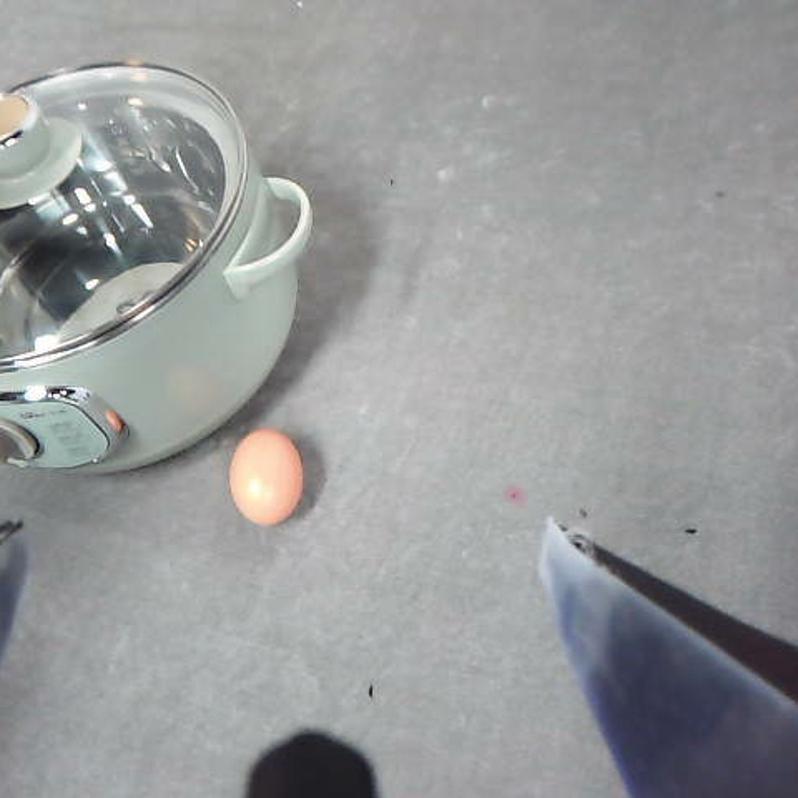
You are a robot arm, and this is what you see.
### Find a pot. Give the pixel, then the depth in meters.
(115,358), 0.384 meters

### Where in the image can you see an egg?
(266,474)

